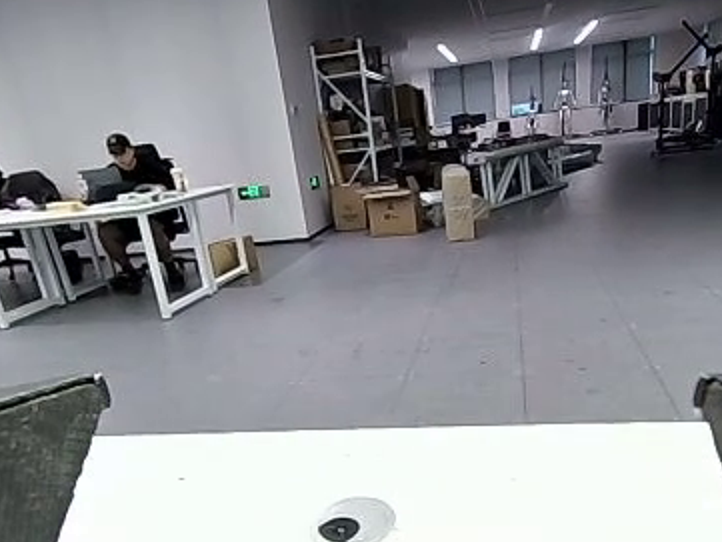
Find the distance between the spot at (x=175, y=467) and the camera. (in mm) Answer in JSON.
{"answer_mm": 505}

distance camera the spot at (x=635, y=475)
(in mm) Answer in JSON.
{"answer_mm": 392}

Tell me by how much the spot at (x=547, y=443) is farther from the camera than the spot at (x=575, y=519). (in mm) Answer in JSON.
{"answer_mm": 91}

